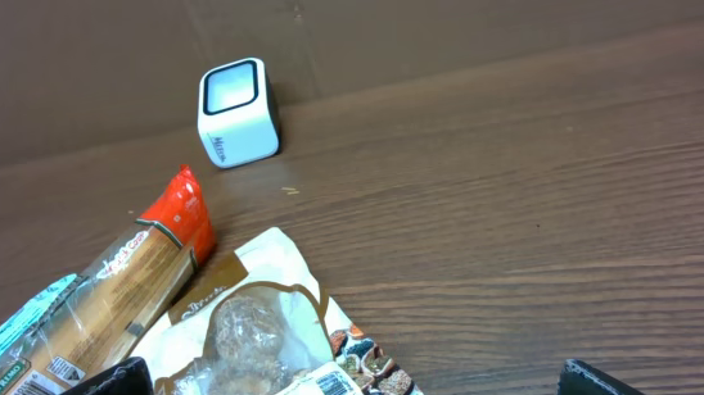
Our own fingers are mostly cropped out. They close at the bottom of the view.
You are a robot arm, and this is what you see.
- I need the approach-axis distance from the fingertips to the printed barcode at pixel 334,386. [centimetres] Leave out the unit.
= 9.8
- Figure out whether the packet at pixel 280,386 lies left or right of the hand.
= left
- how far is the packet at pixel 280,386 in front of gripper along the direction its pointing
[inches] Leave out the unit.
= 4.2
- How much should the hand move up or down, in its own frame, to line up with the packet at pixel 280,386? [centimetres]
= 11.0 down
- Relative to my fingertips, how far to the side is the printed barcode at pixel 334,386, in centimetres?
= 1.0 left
